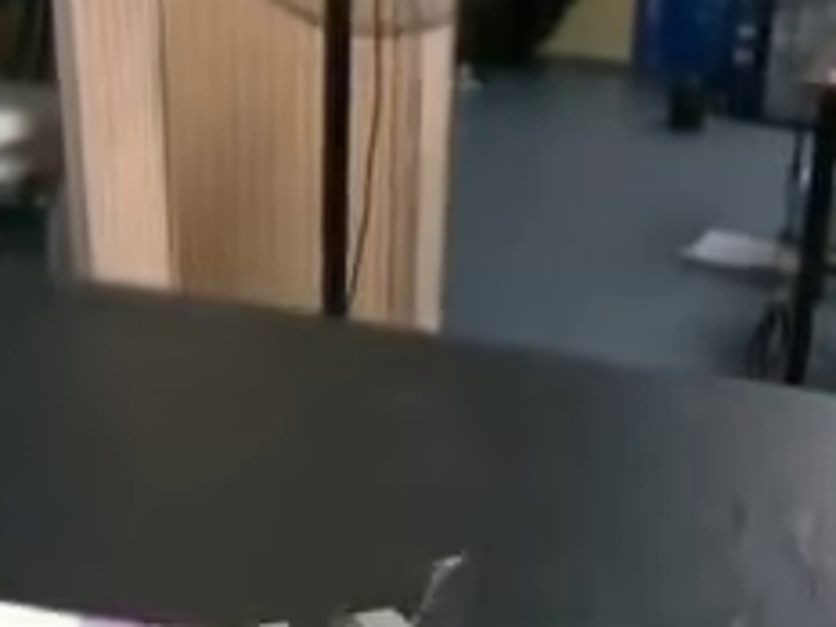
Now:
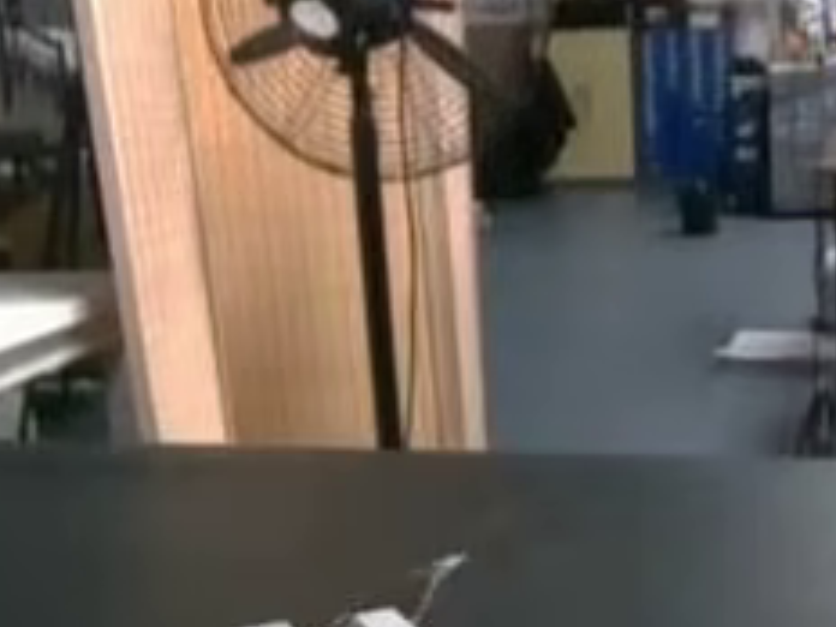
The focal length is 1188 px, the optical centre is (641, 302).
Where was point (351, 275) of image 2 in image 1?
[316, 126]
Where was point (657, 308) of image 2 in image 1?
[630, 199]
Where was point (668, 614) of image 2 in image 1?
[536, 513]
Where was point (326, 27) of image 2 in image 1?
out of view
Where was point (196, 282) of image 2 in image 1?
[151, 114]
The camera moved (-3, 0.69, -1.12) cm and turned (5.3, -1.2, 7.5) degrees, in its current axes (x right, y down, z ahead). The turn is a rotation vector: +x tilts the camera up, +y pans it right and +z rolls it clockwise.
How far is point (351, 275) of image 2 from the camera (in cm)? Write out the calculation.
Same point in image 1: (316, 126)
Lens distortion: small
With the camera's turn undone = (316, 126) rotated by (-5.3, 1.2, -7.5) degrees = (332, 279)
Shift in x = 332 − 351 = -19 px
Pixels from centre = 332 − 641 = -309 px
Depth = (focal length × move right − pixels from centre × move ahead) ÷ shift = (1188 × (-3) − (-309) × (-1.12)) ÷ (-19) = (-3564 − 346.08) ÷ (-19) = -3910.08 ÷ (-19) = 205.8 cm
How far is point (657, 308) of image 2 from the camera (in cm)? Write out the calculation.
Same point in image 1: (630, 199)
Lens distortion: small
With the camera's turn undone = (630, 199) rotated by (-5.3, 1.2, -7.5) degrees = (649, 310)
Shift in x = 649 − 657 = -8 px, too small to triangulate
Estimated depth ≈ 454.7 cm
